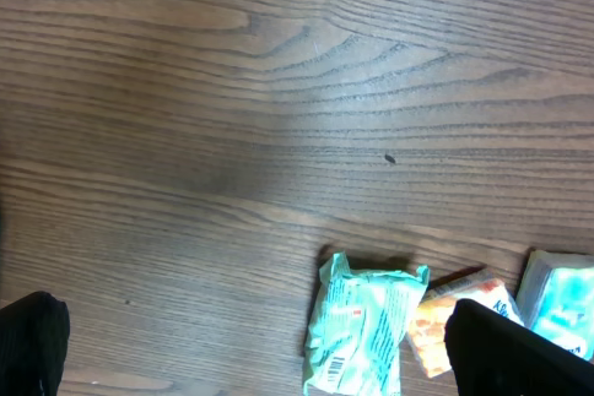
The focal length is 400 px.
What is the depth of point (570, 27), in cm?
25.2
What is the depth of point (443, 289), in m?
0.294
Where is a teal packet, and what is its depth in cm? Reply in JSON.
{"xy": [367, 302], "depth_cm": 27.0}
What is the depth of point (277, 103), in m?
0.265
